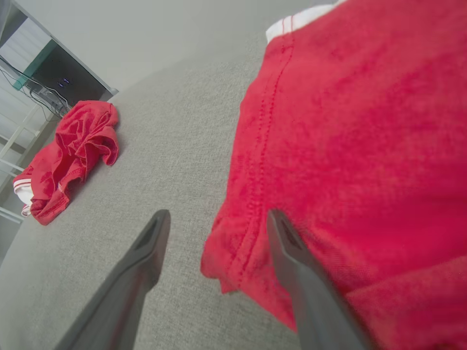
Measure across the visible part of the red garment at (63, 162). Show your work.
Actual size ≈ 15.9 cm
Endpoints: (33, 193), (116, 112)
Size in pixels = √((116 - 33)² + (193 - 112)²) = 116 px
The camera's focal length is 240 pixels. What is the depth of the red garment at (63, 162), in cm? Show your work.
Depth = focal length × actual size / size in pixels = 240 × 15.9 / 116 = 32.9 cm
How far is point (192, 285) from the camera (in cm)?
13.3
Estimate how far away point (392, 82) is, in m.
0.07
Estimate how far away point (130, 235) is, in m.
0.19
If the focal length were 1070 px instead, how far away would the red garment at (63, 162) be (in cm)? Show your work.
Depth = focal length × actual size / size in pixels = 1070 × 15.9 / 116 = 146.7 cm
